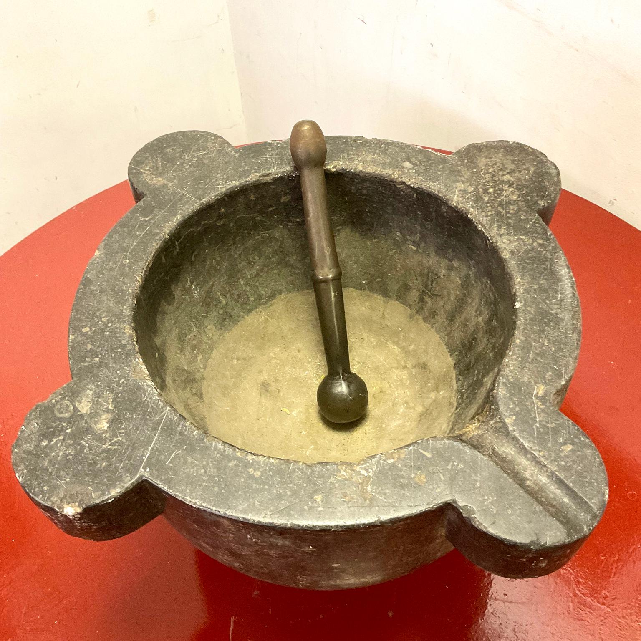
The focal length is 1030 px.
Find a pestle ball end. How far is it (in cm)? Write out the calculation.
Location: (342, 398)
Opposite edges: (318, 402), (367, 393)
Size in the image = sqrt((367 - 318)**2 + (402 - 393)**2) = 50 px
True size ~ 4.5 cm
Depth = focal length * true size / size in the image = 1030 * 4.5 / 50 = 92.7 cm
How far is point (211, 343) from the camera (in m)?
0.977
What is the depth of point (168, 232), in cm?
89.0
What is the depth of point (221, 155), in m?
0.946
